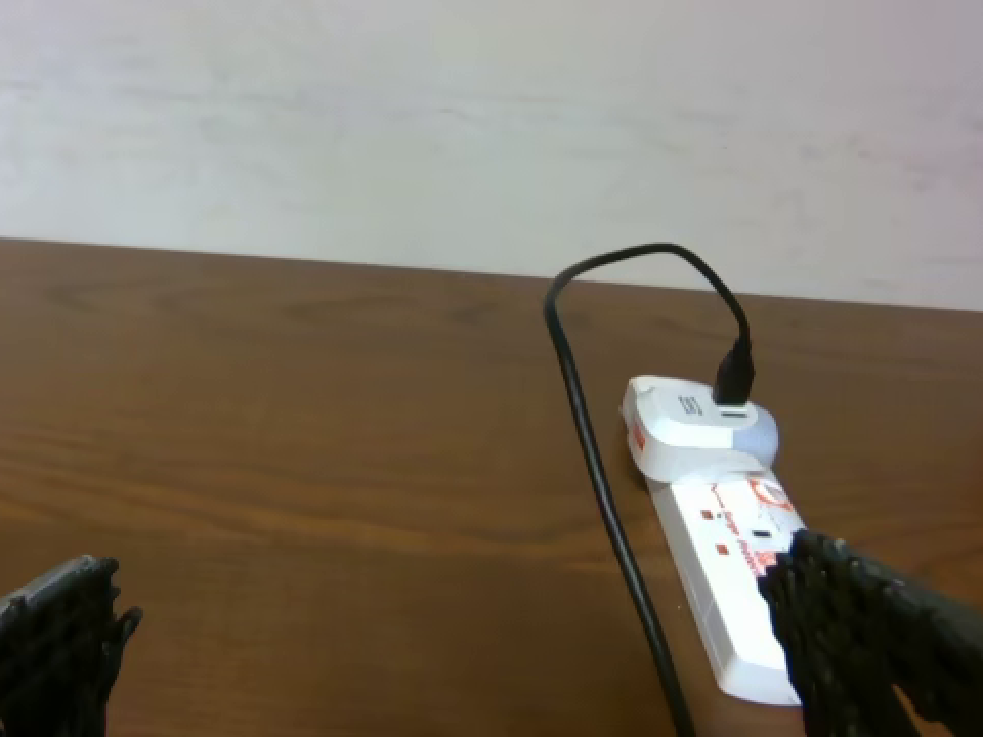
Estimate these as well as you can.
> Looking at the gripper, is the white adapter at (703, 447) off to its left or its right?
right
> How far ahead along the tool axis is the white adapter from the TCP in millimetres? Roughly is fine. Digits only.
212
